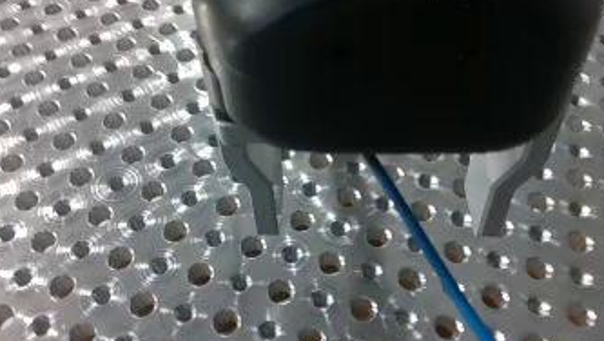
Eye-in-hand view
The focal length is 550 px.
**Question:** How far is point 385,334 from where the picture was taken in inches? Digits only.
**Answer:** 6.9

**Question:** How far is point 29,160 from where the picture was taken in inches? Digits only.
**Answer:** 8.6

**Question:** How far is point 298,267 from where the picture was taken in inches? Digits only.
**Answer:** 7.5

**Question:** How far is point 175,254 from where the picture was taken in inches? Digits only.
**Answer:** 7.6

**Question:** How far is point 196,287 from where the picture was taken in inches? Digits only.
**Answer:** 7.3

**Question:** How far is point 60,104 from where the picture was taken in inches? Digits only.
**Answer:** 9.3

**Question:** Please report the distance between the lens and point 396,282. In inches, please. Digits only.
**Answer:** 7.3

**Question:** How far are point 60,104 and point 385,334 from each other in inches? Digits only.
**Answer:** 6.3

